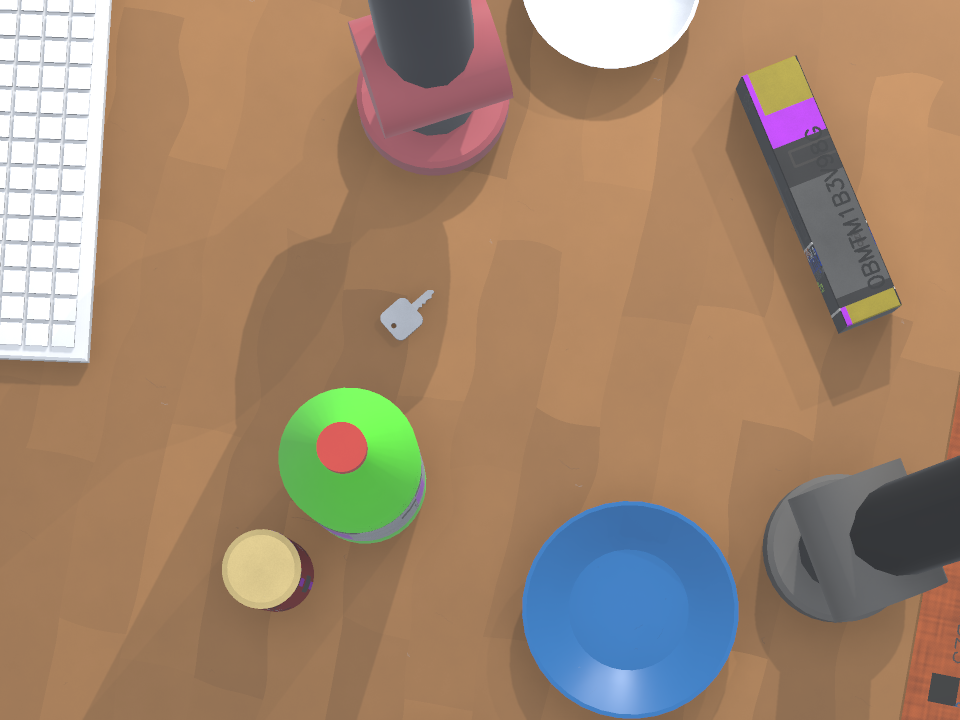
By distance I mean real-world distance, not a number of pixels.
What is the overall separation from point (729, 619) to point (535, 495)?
0.165 m

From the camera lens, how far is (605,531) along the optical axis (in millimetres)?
1723

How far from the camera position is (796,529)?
5.580 feet

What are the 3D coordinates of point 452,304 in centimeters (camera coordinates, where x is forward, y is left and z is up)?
(175.5, 2.0, 4.1)

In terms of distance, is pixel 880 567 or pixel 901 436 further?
pixel 901 436

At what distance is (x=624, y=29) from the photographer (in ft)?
5.825

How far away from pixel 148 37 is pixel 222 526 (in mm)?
366

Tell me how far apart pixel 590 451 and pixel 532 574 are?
102mm

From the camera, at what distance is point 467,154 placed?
1733 millimetres

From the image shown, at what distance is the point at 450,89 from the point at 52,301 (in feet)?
1.134

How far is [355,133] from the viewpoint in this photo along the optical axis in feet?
5.807

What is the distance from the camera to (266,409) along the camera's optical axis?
5.727 feet

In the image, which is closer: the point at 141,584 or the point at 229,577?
the point at 229,577

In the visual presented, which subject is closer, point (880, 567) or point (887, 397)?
point (880, 567)

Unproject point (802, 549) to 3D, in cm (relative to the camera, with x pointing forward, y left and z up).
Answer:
(168.2, -22.6, -13.3)

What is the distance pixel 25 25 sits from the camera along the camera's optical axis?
5.781ft

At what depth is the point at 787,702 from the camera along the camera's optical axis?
5.646ft
